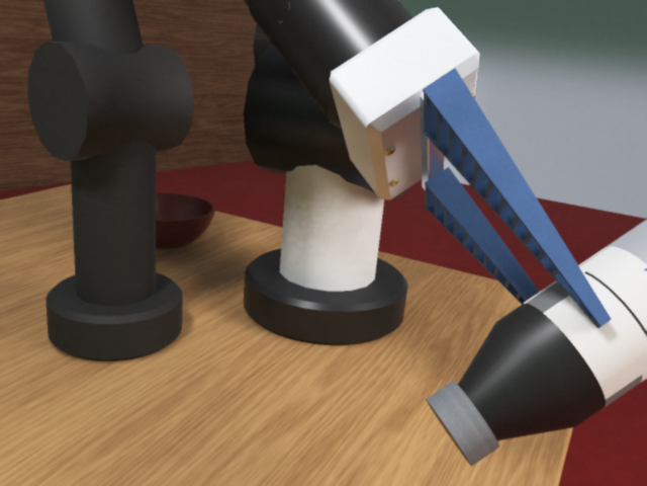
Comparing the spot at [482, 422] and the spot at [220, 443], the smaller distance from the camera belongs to the spot at [482, 422].
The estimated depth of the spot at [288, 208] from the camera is 51.5 cm.
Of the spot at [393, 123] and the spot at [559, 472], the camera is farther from the spot at [559, 472].
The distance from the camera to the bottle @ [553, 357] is 23.1 cm.
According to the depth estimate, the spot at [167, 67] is 43.0 cm from the camera.
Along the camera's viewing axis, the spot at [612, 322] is 23.2 cm out.
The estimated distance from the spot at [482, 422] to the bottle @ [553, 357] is 3.5 cm.
